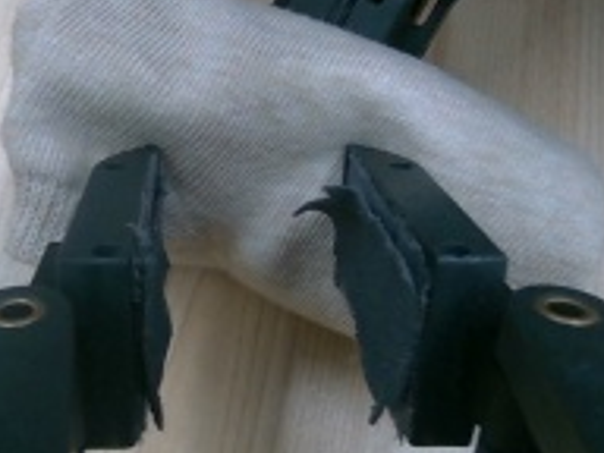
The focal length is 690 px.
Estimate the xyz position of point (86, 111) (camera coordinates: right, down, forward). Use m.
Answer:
(-0.029, -0.015, 0.088)

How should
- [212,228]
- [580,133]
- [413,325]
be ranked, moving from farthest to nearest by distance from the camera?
[580,133] > [212,228] > [413,325]

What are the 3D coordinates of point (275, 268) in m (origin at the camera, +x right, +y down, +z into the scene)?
(-0.004, 0.006, 0.103)

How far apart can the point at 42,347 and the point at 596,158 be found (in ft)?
0.46

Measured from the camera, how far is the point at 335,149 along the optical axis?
92 mm

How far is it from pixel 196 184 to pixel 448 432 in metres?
0.04

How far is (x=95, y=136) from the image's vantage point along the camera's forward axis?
92mm

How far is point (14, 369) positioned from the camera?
2.33 inches

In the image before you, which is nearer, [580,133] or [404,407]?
[404,407]

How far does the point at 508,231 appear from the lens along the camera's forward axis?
3.67 inches

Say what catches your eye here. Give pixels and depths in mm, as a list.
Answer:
- sock (278, 136): 90 mm

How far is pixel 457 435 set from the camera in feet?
0.26

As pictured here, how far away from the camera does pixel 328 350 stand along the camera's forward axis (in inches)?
5.58

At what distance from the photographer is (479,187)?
3.56 inches

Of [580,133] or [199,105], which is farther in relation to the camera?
[580,133]

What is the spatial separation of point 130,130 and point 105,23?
1.4cm

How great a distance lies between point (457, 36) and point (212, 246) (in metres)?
0.10

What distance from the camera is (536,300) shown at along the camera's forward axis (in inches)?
2.79
